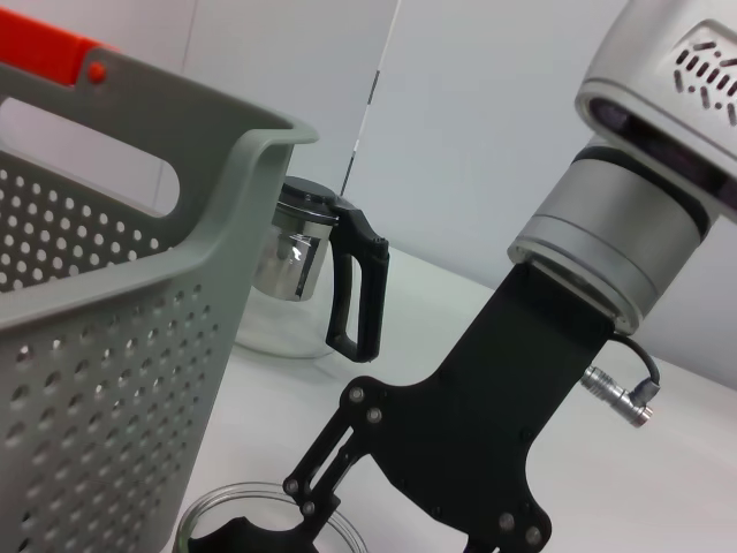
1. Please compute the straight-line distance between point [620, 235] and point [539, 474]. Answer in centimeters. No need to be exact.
28
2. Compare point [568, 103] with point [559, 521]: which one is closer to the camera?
point [559, 521]
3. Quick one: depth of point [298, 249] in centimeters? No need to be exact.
50
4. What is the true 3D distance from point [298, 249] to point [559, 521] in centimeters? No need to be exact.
24
